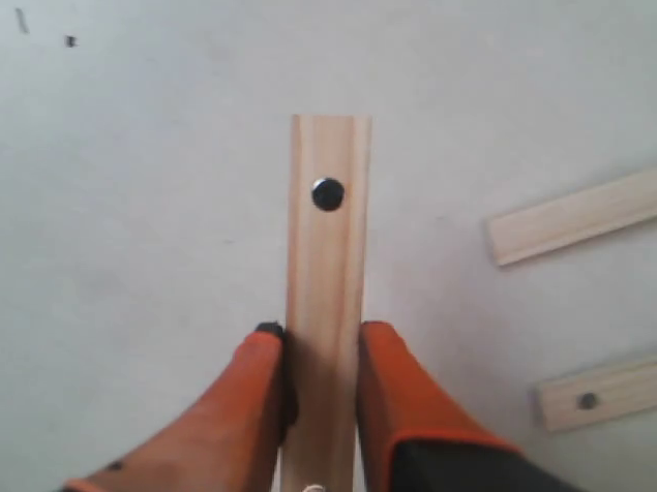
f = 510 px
(1) What's the as-the-crow-flies distance from the spot at pixel (541, 18) to the spot at pixel (494, 333)? Answer in centimeters. Number only.
Solution: 11.9
(2) Depth of the spot at pixel (180, 381) from the viewer? Answer in centimeters. Number only.
Solution: 19.9
(3) What's the z-distance of the spot at pixel (541, 18) from the camera? Answer in centimeters. Number only.
Solution: 18.1
(4) dist the spot at pixel (636, 200) to the spot at pixel (556, 265)? Answer in centimeters. Number only.
Solution: 3.6
(5) Could you tell me how far apart the spot at pixel (180, 381) and the spot at pixel (217, 156) really are? Answer in centimeters. Number only.
Solution: 8.7
(6) How far off is the spot at pixel (603, 16) from whoever took this picture? Answer in centimeters. Number only.
Solution: 18.2
(7) How far is the spot at pixel (636, 200) from me, looking through this camera? Answer in centimeters. Number only.
Solution: 18.8
